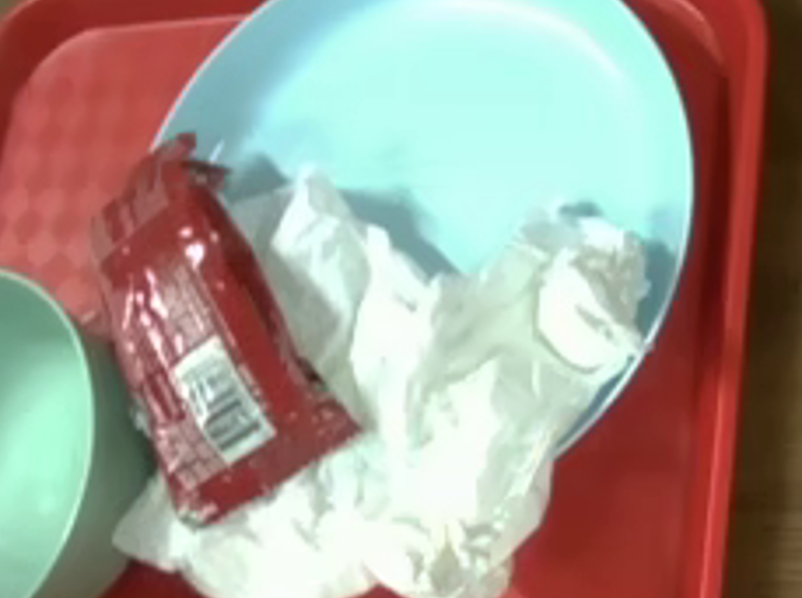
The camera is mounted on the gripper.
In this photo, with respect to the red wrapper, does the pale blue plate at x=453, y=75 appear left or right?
right
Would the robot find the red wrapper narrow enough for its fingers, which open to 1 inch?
No.
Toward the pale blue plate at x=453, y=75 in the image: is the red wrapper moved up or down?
up
